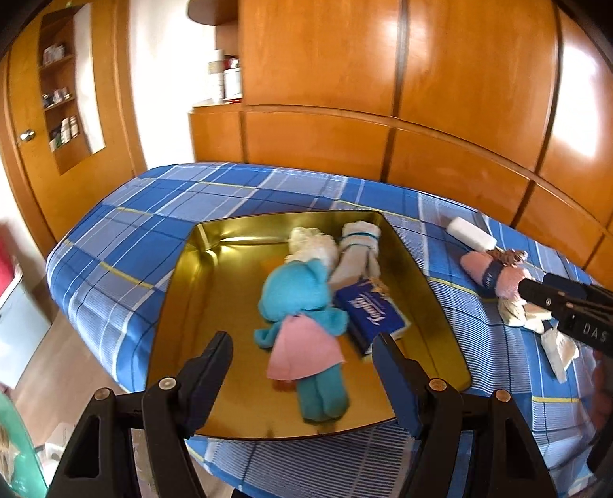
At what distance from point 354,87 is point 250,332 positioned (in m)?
0.52

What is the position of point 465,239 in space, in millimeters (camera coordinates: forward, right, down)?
(372, 286, -23)

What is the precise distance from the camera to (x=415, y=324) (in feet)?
0.83

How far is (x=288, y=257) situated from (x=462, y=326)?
0.766ft

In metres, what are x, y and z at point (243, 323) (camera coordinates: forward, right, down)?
(0.254, -0.070, 0.082)

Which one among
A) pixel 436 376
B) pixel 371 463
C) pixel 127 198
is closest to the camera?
pixel 371 463

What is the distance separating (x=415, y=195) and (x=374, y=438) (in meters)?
0.48

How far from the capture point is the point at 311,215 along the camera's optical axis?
343 mm

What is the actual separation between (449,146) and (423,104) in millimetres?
110

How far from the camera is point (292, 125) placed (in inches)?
21.70

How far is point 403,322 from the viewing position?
0.22m

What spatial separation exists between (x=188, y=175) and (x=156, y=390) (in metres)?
0.64

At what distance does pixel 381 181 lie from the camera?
1.844 feet

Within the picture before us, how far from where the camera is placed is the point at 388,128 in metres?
0.48

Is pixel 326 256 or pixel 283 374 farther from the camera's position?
pixel 326 256

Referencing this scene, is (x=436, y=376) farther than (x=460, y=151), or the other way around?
(x=460, y=151)

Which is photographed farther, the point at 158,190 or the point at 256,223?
the point at 158,190

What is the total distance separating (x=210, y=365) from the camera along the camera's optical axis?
8.0 centimetres

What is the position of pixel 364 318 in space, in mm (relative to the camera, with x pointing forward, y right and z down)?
(223, 56, 66)

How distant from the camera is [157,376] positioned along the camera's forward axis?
158 millimetres

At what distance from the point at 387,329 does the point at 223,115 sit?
26.33 inches

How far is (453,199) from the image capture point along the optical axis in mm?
511

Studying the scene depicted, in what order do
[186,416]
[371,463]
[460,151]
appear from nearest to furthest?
[186,416] → [371,463] → [460,151]
